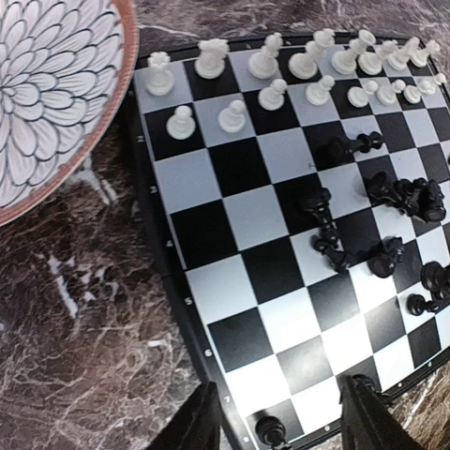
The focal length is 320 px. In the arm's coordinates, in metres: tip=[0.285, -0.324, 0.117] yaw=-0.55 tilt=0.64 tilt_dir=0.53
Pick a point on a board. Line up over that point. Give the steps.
Board: at (274, 323)
Spot straight below the gripper: (229, 342)
Gap right in the picture ~ 0.027 m
Gap up in the picture ~ 0.010 m
Picture right, in the arm's axes = (cos(yaw), sin(yaw)) = (cos(-0.55), sin(-0.55)) = (0.853, -0.523)
Picture up, in the arm's axes = (-sin(yaw), cos(yaw)) = (0.523, 0.853)
Move = gap right * picture right + gap up * picture up = 0.027 * (0.853, -0.523) + 0.010 * (0.523, 0.853) = (0.028, -0.006) m
Goal = tip + move = (0.285, -0.324) + (0.028, -0.006) = (0.313, -0.330) m
Length of the move = sqrt(0.028**2 + (-0.006)**2) = 0.029 m
Already lined up (within 0.02 m)? 0.029 >= 0.02, so no
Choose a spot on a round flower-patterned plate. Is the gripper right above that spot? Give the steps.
Round flower-patterned plate: at (59, 56)
Spot straight below the gripper: (229, 342)
Gap right in the picture ~ -0.123 m
Gap up in the picture ~ 0.180 m
Picture right, in the arm's axes = (cos(yaw), sin(yaw)) = (cos(-0.55), sin(-0.55)) = (0.853, -0.523)
Picture up, in the arm's axes = (-sin(yaw), cos(yaw)) = (0.523, 0.853)
Move = gap right * picture right + gap up * picture up = -0.123 * (0.853, -0.523) + 0.180 * (0.523, 0.853) = (-0.011, 0.218) m
Goal = tip + move = (0.285, -0.324) + (-0.011, 0.218) = (0.274, -0.106) m
Length of the move = sqrt((-0.011)**2 + 0.218**2) = 0.218 m
Lined up (within 0.02 m)? 0.218 >= 0.02, so no
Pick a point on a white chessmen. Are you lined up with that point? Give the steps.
White chessmen: at (263, 65)
Spot straight below the gripper: (229, 342)
Gap right in the picture ~ 0.017 m
Gap up in the picture ~ 0.169 m
Picture right, in the arm's axes = (cos(yaw), sin(yaw)) = (cos(-0.55), sin(-0.55)) = (0.853, -0.523)
Picture up, in the arm's axes = (-sin(yaw), cos(yaw)) = (0.523, 0.853)
Move = gap right * picture right + gap up * picture up = 0.017 * (0.853, -0.523) + 0.169 * (0.523, 0.853) = (0.103, 0.135) m
Goal = tip + move = (0.285, -0.324) + (0.103, 0.135) = (0.388, -0.189) m
Length of the move = sqrt(0.103**2 + 0.135**2) = 0.170 m
Lined up (within 0.02 m)? 0.170 >= 0.02, so no
